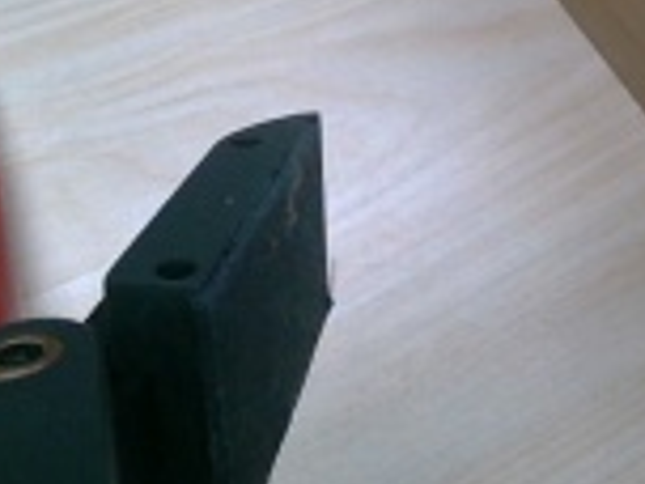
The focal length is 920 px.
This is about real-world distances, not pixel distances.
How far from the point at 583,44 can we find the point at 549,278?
6.1 centimetres

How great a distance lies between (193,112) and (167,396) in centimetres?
13.2

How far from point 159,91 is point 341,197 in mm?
47

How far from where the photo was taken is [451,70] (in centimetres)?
20.2

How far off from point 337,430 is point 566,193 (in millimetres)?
66

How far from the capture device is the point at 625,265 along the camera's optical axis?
177mm

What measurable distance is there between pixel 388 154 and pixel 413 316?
36 mm

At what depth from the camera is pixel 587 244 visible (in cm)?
18.0

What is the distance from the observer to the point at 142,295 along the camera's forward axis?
73 millimetres

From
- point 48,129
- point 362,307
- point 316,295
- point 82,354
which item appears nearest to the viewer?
point 82,354

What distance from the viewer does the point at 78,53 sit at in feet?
0.689

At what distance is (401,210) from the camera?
0.186 m

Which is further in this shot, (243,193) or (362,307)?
(362,307)

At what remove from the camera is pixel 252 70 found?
20.5cm

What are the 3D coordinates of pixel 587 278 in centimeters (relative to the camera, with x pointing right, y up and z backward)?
(5.2, -0.7, -17.6)

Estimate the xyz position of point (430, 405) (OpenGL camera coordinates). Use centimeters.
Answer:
(2.0, -2.9, -16.8)

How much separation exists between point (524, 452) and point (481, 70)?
3.33 inches

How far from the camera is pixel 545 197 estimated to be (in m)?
0.185

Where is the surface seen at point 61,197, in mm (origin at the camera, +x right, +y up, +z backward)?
(-50, 9, -193)

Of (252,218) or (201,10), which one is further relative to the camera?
(201,10)

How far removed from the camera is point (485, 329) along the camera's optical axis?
6.82 inches

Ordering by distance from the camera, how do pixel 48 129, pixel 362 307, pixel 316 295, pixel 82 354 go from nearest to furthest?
pixel 82 354, pixel 316 295, pixel 362 307, pixel 48 129
